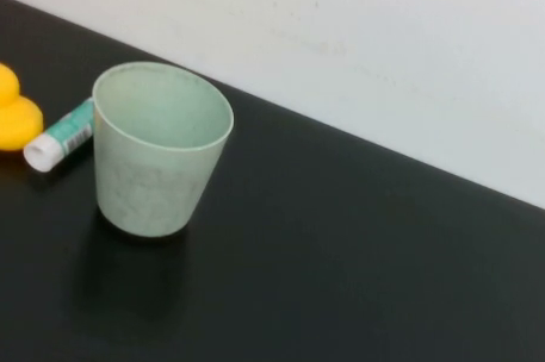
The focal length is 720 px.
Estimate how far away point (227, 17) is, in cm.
59.6
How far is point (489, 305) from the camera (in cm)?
54.9
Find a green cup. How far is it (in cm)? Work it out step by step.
Position in the image: (162, 119)
Endpoints: (163, 64), (163, 236)
Size in pixels = 236 - 64 = 172 px
Actual size ≈ 11.0 cm
Depth = focal length · actual size / size in pixels = 720 · 11.0 / 172 = 46.0 cm
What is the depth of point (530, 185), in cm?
65.7
